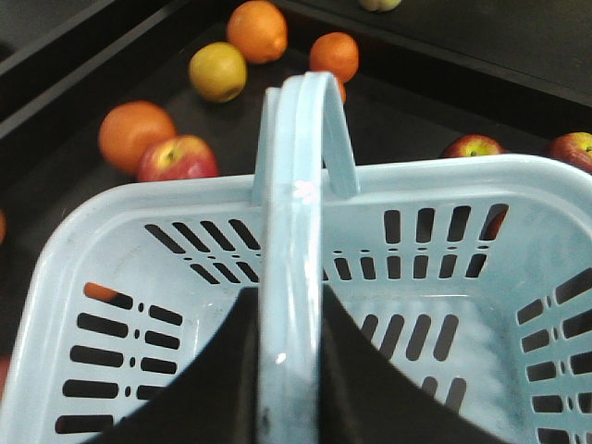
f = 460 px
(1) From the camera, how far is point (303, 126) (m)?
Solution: 0.114m.
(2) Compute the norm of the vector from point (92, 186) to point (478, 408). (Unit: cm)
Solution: 52.3cm.
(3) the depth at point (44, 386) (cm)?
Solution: 21.8cm.
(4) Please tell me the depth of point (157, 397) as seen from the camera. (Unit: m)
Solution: 0.071m.
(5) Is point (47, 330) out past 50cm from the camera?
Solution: Nope.
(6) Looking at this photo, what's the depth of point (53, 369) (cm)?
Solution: 22.2cm.
